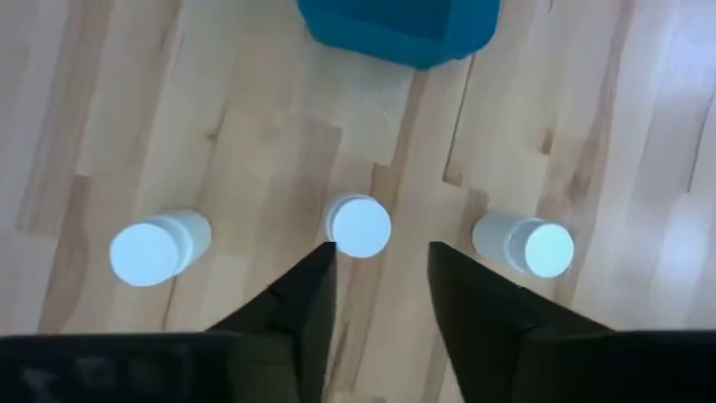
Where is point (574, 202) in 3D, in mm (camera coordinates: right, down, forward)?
(188, 3, 310)

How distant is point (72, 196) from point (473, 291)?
0.948 ft

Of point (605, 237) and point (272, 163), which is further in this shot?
point (605, 237)

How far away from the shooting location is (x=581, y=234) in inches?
12.31

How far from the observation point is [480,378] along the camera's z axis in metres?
0.07

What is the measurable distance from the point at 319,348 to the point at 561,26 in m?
0.34

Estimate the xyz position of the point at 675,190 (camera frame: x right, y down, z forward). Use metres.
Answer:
(0.288, -0.007, 0.324)

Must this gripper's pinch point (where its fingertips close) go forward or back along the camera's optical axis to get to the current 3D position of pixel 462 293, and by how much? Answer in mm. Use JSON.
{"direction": "back", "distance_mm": 28}

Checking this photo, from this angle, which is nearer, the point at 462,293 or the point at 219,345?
the point at 219,345

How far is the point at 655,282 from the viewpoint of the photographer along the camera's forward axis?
1.067 feet

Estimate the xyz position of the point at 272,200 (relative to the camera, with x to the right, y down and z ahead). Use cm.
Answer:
(-6.4, 0.2, 27.4)

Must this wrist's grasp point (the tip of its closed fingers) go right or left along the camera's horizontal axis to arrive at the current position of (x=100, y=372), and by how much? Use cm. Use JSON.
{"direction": "left", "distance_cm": 3.5}

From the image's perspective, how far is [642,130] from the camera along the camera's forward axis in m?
0.32

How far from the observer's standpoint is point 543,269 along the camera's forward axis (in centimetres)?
23.3

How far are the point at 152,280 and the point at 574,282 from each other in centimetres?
32.5

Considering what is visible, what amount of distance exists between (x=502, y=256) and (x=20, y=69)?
35.8 centimetres

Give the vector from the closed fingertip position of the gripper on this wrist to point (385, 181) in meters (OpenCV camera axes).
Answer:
(0.012, -0.032, 0.177)

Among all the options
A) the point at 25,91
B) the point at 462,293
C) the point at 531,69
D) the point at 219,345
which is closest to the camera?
the point at 219,345

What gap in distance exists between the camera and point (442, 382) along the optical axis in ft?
0.99

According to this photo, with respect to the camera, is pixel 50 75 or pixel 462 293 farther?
pixel 50 75

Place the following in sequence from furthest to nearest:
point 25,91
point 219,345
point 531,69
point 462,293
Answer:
point 531,69, point 25,91, point 462,293, point 219,345

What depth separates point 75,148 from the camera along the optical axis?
9.95 inches

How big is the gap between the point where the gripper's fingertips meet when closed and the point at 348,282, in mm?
184

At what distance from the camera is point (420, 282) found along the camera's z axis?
11.58 inches

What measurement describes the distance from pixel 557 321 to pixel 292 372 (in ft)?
0.15

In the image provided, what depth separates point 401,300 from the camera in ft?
0.96

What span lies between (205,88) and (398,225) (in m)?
0.18
